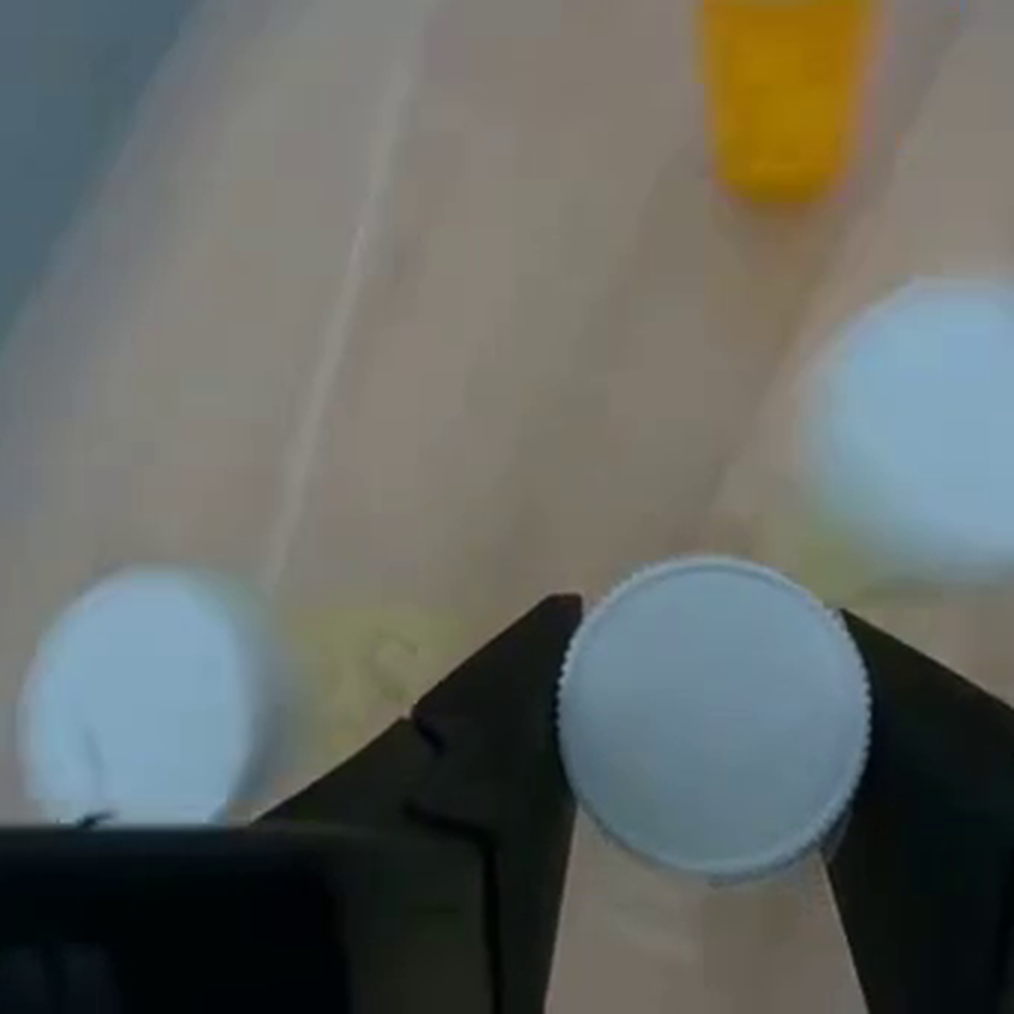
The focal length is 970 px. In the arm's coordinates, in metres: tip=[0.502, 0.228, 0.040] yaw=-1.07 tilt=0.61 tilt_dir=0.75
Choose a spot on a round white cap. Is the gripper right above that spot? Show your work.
Round white cap: at (717, 720)
Spot straight below the gripper: (704, 654)
Offset right in the image: about 0.004 m
Offset up in the image: about -0.008 m
Image right, in the arm's axes = (cos(yaw), sin(yaw)) = (cos(-1.07), sin(-1.07)) = (0.480, -0.877)
Image up, in the arm's axes = (-sin(yaw), cos(yaw)) = (0.877, 0.480)
Move = offset right * image right + offset up * image up = 0.004 * (0.480, -0.877) + (-0.008) * (0.877, 0.480) = (-0.005, -0.007) m
Target = tip + move = (0.502, 0.228) + (-0.005, -0.007) = (0.497, 0.221) m
Distance to move = sqrt((-0.005)^2 + (-0.007)^2) = 0.009 m
Lined up (within 0.02 m)? 0.009 < 0.02, so yes
